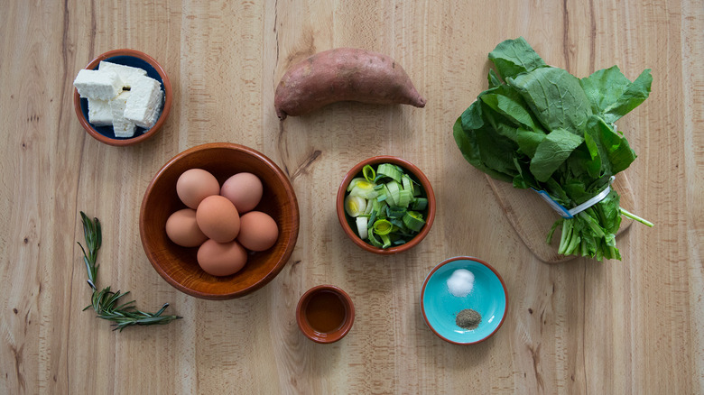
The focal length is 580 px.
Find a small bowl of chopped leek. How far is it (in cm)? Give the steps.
Location: (385, 205)
Edges: (347, 174), (425, 235)
Span in pixels = √((425 - 347)² + (235 - 174)²) = 99 px
Physical span ≈ 10.9 cm
Distance from the camera = focal length · physical span / span in pixels = 580 · 10.9 / 99 = 63.9 cm
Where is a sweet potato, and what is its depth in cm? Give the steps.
Location: (344, 82)
Edges: (277, 87), (409, 78)
Span in pixels = √((409 - 277)² + (87 - 78)²) = 132 px
Physical span ≈ 14.7 cm
Distance from the camera = focal length · physical span / span in pixels = 580 · 14.7 / 132 = 64.6 cm
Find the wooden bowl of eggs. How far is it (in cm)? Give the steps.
Location: (218, 220)
Edges: (144, 251), (292, 189)
Span in pixels = √((292 - 144)² + (251 - 189)²) = 160 px
Physical span ≈ 16.6 cm
Distance from the camera = focal length · physical span / span in pixels = 580 · 16.6 / 160 = 60.2 cm
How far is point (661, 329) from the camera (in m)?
0.684
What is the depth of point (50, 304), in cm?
66.9
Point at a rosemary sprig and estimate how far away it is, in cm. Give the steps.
Location: (107, 296)
Edges: (80, 212), (134, 325)
Span in pixels = √((134 - 80)² + (325 - 212)²) = 125 px
Physical span ≈ 14.3 cm
Distance from the camera = focal length · physical span / span in pixels = 580 · 14.3 / 125 = 66.4 cm
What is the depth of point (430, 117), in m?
0.678
